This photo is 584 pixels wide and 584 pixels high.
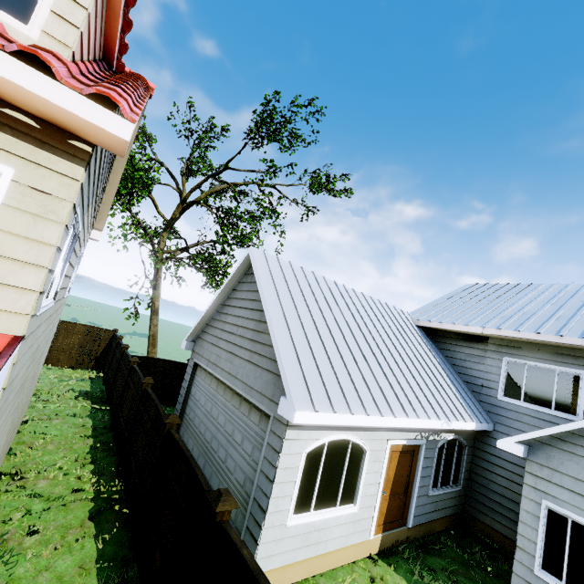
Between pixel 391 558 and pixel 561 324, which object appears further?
pixel 561 324

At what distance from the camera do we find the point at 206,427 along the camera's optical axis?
318 inches

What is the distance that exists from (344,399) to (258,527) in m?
2.69

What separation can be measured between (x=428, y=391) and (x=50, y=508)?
9.21 m

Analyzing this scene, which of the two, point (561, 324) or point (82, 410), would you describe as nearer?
point (561, 324)

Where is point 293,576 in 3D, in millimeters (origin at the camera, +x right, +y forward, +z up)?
(26, 5523, -5377)

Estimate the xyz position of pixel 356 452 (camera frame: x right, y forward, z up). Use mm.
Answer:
(1432, 6500, -3565)

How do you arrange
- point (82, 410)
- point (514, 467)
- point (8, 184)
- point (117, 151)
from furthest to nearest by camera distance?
point (82, 410), point (514, 467), point (117, 151), point (8, 184)

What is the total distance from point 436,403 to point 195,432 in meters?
6.90

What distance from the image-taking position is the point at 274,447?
5414 mm

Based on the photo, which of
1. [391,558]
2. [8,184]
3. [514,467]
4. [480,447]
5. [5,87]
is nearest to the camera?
[5,87]

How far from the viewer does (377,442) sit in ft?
22.4

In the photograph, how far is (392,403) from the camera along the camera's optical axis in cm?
675

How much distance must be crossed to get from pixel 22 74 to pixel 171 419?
542 cm

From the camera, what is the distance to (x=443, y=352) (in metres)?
11.4

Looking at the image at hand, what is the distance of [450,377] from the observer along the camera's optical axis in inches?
392

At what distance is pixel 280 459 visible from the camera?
5270mm

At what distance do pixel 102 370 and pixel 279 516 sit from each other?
1524cm

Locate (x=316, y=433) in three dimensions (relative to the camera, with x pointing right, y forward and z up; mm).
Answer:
(475, 5734, -2787)

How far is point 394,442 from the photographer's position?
7.18m

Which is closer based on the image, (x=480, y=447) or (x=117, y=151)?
(x=117, y=151)

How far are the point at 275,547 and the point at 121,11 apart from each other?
8693 mm

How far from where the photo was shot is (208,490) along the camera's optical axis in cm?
398
